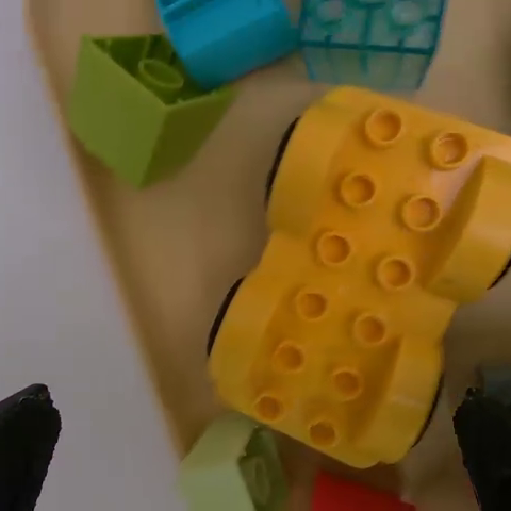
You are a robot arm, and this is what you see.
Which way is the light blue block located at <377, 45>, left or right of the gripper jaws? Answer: right
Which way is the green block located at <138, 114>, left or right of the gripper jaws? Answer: left
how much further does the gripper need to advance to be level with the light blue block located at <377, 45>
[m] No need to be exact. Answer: 0.04
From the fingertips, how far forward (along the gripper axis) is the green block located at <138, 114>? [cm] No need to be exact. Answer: 5
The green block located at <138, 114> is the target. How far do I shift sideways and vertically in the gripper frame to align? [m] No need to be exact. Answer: 0.03 left, 0.06 up
